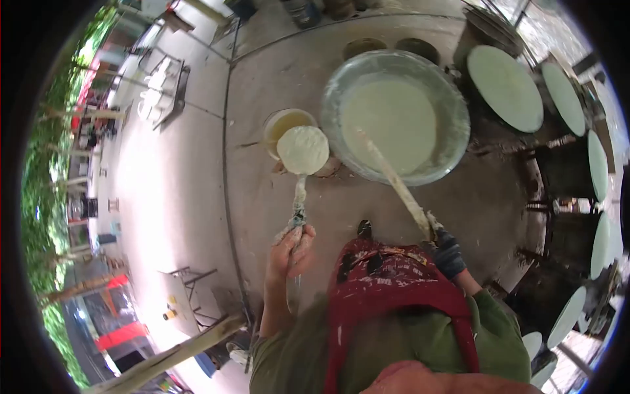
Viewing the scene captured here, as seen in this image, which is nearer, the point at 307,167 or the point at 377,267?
the point at 307,167

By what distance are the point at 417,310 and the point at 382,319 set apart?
0.177 ft

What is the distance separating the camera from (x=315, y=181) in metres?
1.365

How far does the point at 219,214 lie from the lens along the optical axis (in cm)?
166.1

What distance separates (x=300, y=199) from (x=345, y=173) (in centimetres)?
101.1

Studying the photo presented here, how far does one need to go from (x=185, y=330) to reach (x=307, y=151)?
1.884 metres

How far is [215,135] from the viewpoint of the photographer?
1.655 m

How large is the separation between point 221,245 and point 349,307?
1730mm

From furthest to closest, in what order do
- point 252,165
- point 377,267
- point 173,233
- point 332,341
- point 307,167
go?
point 173,233 > point 252,165 > point 377,267 > point 307,167 > point 332,341

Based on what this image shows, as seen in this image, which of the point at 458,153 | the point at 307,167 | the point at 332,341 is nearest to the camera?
the point at 332,341

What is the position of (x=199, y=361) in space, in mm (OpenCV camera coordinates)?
(-1294, 1518, 1265)

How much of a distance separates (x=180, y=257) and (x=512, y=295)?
3.286 meters

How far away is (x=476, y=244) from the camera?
1158 millimetres

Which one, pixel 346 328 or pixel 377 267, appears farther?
pixel 377 267

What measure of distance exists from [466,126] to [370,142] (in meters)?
0.455

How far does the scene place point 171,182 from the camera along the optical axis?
6.299 ft

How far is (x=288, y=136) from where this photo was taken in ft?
1.186

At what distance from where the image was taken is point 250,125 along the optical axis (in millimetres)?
1540

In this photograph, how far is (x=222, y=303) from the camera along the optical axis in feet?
5.708

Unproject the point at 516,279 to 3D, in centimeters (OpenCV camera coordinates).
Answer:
(161.9, 60.3, 108.8)

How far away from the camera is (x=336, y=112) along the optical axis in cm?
75.6

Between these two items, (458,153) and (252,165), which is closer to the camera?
(458,153)

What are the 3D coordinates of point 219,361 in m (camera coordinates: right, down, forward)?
(-1.106, 1.533, 1.389)
